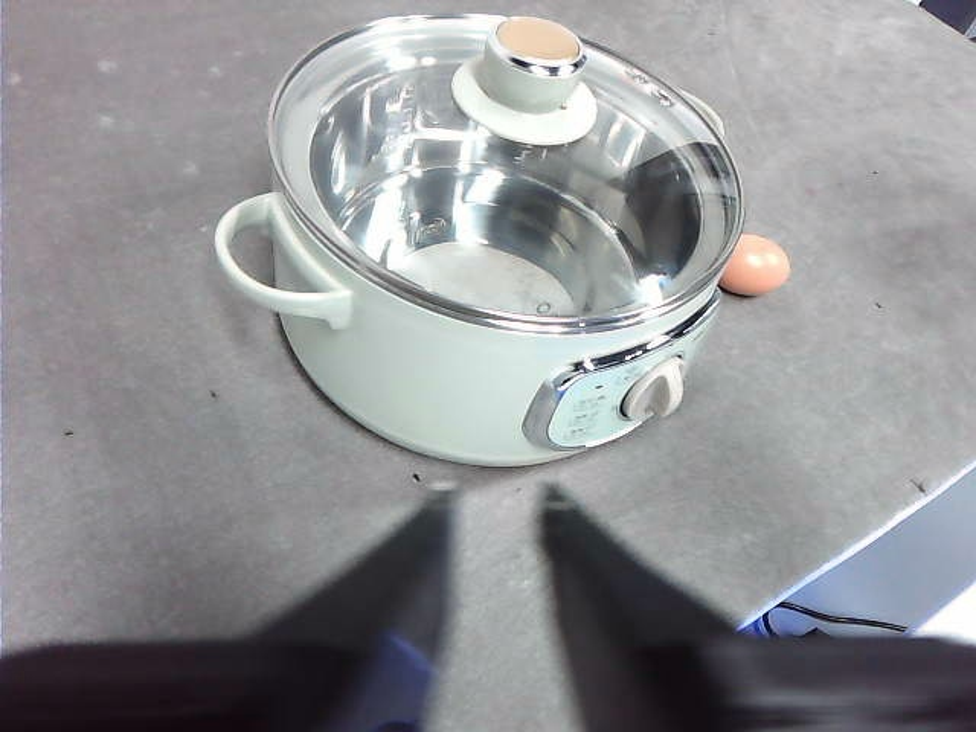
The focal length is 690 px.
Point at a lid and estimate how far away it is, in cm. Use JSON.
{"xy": [513, 179], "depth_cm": 44.2}
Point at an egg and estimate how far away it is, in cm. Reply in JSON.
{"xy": [757, 267], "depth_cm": 49.9}
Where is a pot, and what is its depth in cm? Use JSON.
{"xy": [499, 220], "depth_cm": 46.7}
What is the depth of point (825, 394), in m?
0.477
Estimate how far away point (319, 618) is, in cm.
8.3
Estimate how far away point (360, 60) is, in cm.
37.4
